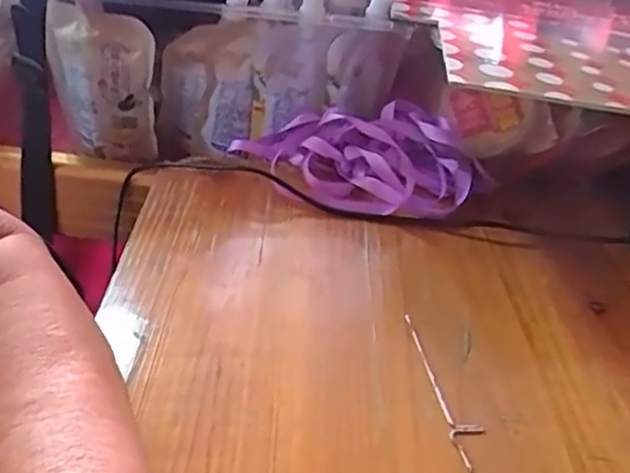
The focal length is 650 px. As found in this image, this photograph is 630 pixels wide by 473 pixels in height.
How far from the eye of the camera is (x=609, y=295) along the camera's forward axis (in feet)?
1.29

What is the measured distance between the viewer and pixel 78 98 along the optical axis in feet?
1.68

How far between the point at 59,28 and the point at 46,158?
9.8 centimetres

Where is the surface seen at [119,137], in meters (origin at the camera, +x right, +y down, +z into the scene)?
(-0.159, -0.080, 0.528)

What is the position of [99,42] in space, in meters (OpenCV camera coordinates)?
(-0.160, -0.144, 0.484)

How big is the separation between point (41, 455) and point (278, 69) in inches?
15.66

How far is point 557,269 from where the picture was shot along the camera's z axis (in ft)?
1.33

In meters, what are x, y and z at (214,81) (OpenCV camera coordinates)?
(-0.078, -0.120, 0.504)

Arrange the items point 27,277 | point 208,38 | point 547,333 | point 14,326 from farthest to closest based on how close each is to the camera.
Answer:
1. point 208,38
2. point 547,333
3. point 27,277
4. point 14,326

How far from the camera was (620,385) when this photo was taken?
330 millimetres

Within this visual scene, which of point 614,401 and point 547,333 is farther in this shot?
point 547,333

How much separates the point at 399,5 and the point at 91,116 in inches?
9.97

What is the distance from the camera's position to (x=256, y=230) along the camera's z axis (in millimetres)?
402

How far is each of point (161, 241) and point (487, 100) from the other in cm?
27.9

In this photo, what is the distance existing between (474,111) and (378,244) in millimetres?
171

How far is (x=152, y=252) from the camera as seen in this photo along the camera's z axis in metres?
0.39

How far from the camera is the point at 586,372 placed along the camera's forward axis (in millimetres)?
336

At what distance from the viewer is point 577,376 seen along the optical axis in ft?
1.09

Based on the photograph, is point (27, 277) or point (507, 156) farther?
point (507, 156)

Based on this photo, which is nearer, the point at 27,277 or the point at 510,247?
the point at 27,277

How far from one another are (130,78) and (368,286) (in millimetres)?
265

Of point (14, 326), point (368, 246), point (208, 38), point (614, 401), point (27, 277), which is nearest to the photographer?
point (14, 326)

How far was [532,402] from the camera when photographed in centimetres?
31.4
